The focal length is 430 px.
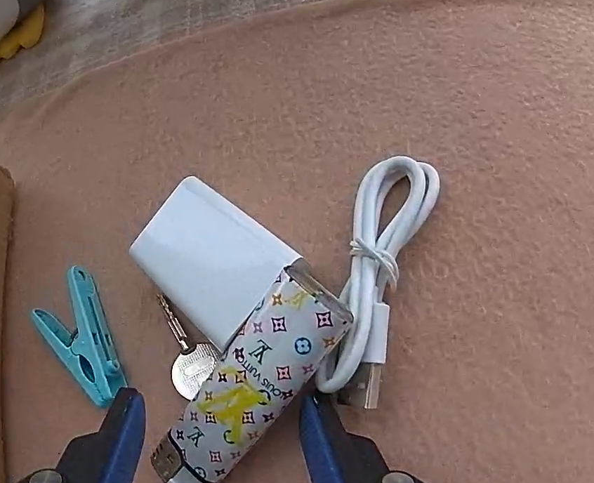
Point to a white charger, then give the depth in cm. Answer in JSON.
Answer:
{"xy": [210, 257], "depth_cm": 12.4}

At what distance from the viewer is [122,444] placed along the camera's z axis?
0.080m

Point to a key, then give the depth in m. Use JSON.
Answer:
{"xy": [189, 361], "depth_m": 0.135}

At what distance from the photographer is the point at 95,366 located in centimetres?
13.4

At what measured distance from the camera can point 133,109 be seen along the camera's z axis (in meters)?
0.177

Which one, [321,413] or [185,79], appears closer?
[321,413]

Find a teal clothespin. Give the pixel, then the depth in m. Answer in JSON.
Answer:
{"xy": [81, 337], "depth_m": 0.138}

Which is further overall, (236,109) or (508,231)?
(236,109)

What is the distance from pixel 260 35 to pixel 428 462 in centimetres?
17.3

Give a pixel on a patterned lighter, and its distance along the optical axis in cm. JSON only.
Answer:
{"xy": [254, 389], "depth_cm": 11.0}

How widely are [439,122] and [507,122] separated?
26mm

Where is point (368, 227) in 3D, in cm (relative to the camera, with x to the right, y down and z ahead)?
(2.1, -0.4, 12.6)

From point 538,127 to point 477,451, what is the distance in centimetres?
10.9

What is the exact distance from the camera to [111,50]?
0.652 ft

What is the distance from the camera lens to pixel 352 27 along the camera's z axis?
0.163 m

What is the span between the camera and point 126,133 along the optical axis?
174 mm

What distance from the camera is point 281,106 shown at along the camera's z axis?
0.522 ft

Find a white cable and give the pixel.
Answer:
(380, 278)

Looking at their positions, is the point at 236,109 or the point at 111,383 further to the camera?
the point at 236,109

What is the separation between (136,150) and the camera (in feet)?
0.558

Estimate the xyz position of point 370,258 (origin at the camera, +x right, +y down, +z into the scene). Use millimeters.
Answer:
(20, 5, 120)

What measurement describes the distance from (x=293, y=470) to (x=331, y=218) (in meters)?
0.081
